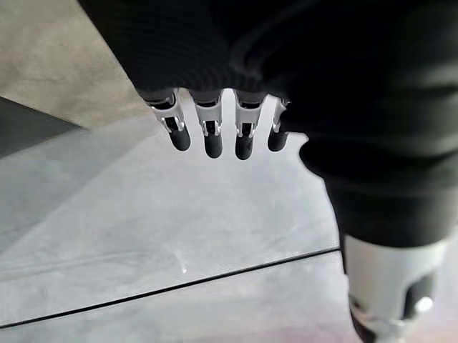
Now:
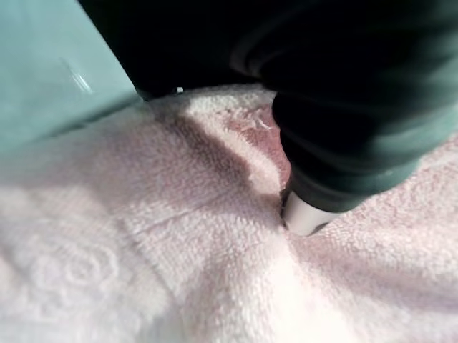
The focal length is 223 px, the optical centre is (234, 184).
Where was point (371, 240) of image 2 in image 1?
out of view
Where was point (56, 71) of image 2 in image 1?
[153, 227]
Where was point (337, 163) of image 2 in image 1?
on the gripper
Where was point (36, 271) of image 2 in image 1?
out of view
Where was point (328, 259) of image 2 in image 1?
out of view
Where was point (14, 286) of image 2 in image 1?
out of view
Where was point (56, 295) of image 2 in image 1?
out of view
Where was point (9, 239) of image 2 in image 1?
out of view
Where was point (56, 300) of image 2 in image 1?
out of view
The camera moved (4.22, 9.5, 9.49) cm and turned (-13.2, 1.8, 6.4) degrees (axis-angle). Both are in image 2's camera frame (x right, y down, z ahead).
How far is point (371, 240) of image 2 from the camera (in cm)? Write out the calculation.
Same point in image 1: out of view, so can't triangulate
Depth by eye ≈ 9.9 cm
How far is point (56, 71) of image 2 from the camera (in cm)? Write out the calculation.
Same point in image 1: (153, 227)
Lens distortion: small
Corrected for the turn = (153, 227) rotated by (13.2, -1.8, -6.4) degrees = (149, 184)
Parallax in y = 184 − 71 = 113 px
Pixels from centre = 184 − 184 = 0 px
Depth = (focal length × move down − pixels from centre × move ahead) ÷ parallax = (223 × 9.5 − 0 × 9.49) ÷ 113 = (2118.5 − 0) ÷ 113 = 2118.5 ÷ 113 = 18.7 cm
